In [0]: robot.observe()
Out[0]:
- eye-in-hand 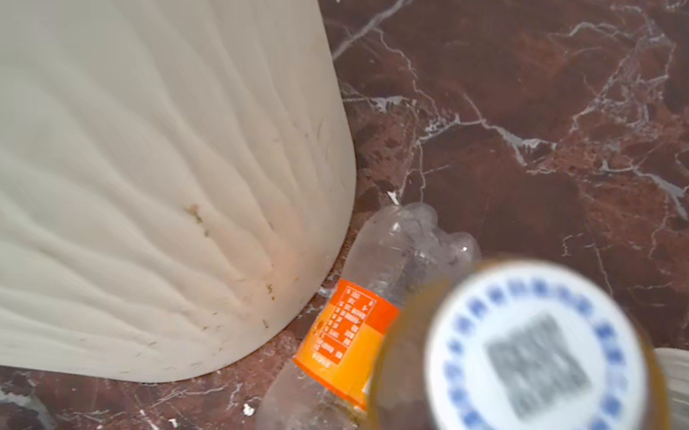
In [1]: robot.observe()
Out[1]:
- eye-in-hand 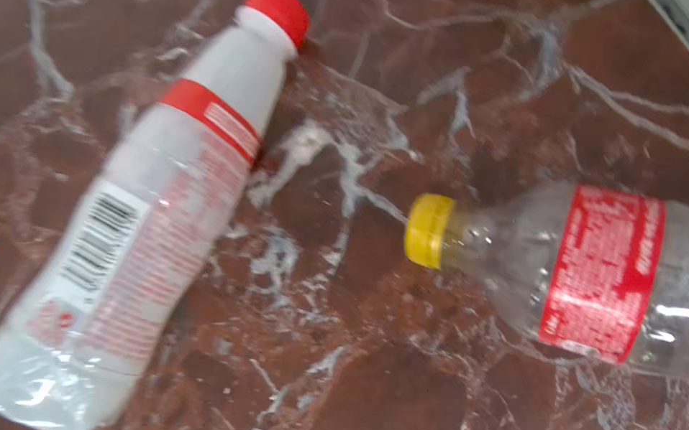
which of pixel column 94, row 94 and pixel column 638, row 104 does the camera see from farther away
pixel column 94, row 94
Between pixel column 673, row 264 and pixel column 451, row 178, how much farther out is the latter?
8.4 centimeters
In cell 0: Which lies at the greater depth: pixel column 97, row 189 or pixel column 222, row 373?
pixel column 222, row 373
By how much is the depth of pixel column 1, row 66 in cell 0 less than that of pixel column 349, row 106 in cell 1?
15.3 centimeters
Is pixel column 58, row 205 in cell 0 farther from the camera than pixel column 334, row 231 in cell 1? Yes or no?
no
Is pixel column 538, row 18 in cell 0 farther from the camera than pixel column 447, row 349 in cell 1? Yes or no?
yes
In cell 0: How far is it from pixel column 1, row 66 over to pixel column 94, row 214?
4.3 centimeters
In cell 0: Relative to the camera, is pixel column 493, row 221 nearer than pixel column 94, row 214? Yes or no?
no
